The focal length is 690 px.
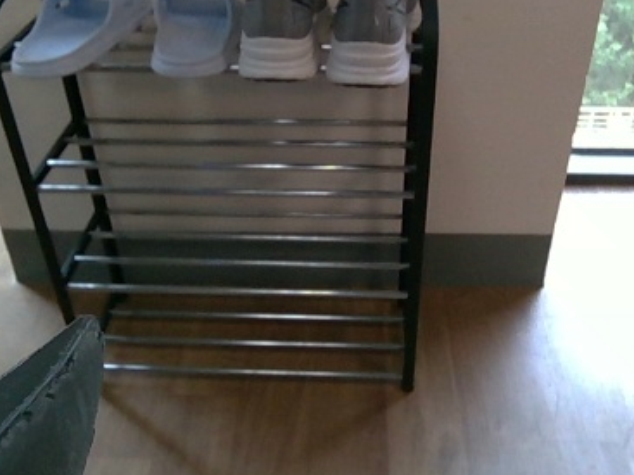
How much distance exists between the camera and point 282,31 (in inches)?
27.33

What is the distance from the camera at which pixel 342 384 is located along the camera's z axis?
1.052 meters

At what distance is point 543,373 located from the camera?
1061 millimetres

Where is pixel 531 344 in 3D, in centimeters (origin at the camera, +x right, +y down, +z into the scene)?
(34.5, 17.1, 111.1)

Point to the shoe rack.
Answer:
(239, 223)

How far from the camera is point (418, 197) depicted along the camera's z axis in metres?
0.851

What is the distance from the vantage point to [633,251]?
130.5 centimetres

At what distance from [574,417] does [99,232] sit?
0.766m

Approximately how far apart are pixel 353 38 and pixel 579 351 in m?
0.680

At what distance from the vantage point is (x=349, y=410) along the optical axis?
3.327ft

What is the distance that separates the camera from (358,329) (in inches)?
45.15

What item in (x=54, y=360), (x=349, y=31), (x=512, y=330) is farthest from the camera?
(x=512, y=330)

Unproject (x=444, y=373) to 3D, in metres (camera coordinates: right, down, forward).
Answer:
(0.196, 0.207, 1.063)

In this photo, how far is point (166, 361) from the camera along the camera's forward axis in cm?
109.7

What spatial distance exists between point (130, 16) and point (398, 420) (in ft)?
2.121

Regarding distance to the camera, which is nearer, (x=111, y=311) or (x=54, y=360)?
(x=54, y=360)

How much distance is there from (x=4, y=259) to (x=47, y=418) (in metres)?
1.377

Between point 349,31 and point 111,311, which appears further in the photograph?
point 111,311
